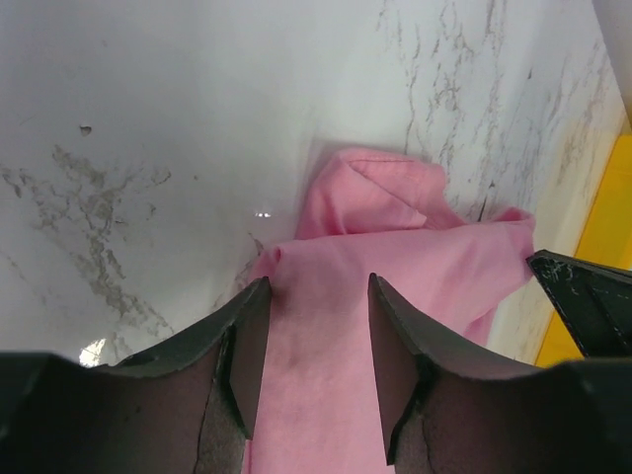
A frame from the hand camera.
Operator: Need the closer of point <93, 337> and point <554, 347> to the camera.
Robot: point <93, 337>
Operator: How far back from the lens is point <601, 152>?
Robot: 47.0 cm
Operator: Find the difference in distance from the camera, point <174, 306> versus point <72, 85>.
Robot: 4.0 cm
